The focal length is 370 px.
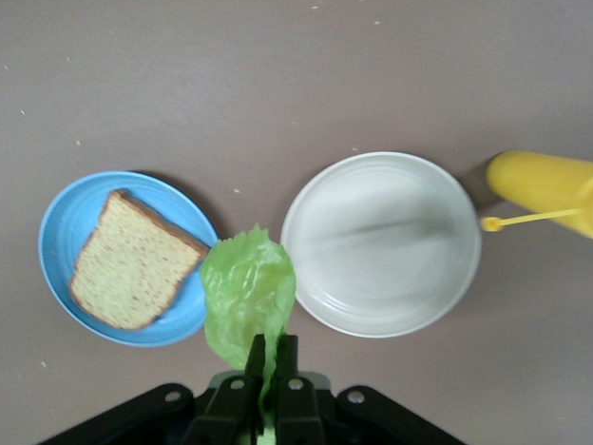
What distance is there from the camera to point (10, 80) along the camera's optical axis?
370 millimetres

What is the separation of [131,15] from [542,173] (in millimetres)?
386

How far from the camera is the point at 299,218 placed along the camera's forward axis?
0.373 meters

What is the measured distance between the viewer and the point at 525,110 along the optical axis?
0.347m

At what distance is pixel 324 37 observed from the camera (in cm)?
34.2

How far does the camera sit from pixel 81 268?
15.58 inches

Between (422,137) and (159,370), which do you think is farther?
(159,370)

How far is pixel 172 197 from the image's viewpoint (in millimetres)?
374

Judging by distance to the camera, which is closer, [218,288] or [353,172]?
[218,288]

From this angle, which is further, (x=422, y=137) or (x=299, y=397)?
(x=422, y=137)

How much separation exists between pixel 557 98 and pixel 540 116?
21 mm

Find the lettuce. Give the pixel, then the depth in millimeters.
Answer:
(248,293), 165 millimeters

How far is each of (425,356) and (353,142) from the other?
26.3 cm

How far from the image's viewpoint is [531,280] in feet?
1.296

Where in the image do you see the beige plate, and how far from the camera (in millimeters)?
(382,243), 386 millimeters

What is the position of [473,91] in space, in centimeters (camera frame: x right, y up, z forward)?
(16.9, 12.5, 34.6)

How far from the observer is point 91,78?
14.35 inches

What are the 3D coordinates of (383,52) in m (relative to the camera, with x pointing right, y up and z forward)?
(0.082, 0.159, 0.342)
